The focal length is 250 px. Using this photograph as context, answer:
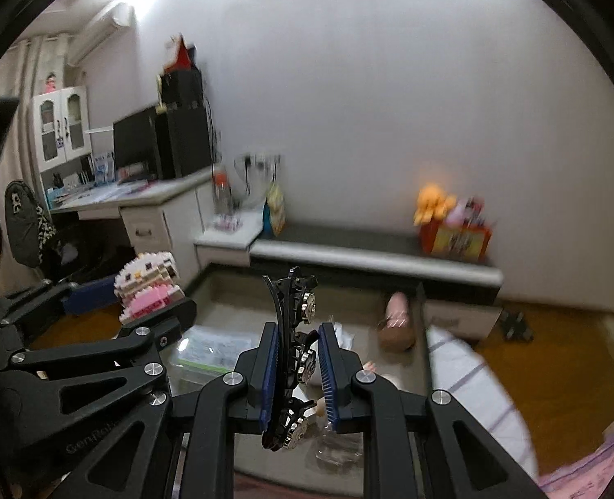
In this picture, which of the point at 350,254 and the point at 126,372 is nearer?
the point at 126,372

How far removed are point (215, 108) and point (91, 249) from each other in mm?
1231

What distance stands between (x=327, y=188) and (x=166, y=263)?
115.5 cm

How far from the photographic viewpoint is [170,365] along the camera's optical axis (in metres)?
0.20

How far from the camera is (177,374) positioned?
195 millimetres

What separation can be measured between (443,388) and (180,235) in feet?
3.62

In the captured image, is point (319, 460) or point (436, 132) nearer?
point (319, 460)

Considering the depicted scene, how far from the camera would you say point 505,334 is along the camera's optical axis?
1.01 metres

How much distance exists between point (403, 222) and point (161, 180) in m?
1.22

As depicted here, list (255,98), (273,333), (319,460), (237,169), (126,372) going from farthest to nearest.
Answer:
(237,169) → (255,98) → (319,460) → (273,333) → (126,372)

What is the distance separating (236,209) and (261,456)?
53.13 inches

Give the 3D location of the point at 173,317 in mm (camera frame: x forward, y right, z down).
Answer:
(114, -69, 34)

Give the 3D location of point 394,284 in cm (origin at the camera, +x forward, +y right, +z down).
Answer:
(28.1, 10.2, 4.0)

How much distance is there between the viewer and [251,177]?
1.29 m

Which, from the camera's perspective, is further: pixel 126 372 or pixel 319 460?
pixel 319 460

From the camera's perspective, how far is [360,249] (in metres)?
1.07

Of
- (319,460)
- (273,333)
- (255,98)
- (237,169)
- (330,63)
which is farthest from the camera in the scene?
(237,169)

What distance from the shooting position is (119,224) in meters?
1.80

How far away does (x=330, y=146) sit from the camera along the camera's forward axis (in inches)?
44.36

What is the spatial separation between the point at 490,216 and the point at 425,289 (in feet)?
1.94

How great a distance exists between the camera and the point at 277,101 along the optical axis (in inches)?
42.15

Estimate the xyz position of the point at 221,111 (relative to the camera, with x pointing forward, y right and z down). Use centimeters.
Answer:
(114.7, -44.5, -74.7)

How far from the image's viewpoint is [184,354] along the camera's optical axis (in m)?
0.21
